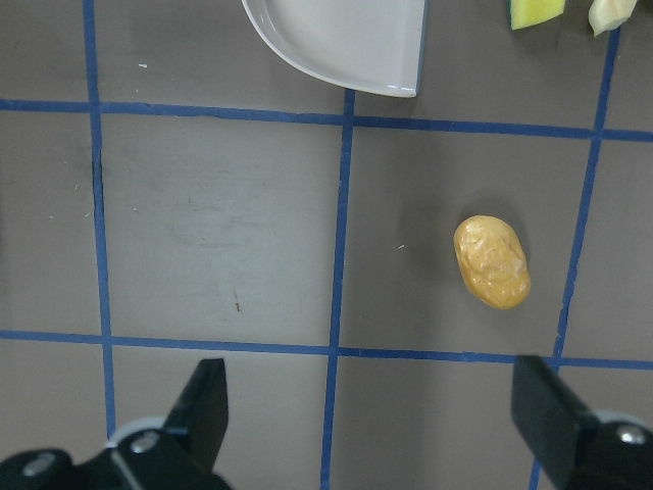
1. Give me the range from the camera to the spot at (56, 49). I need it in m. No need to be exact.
0.44 metres.
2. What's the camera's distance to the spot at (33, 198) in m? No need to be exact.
0.47 metres.
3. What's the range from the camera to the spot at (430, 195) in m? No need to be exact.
0.47 metres.
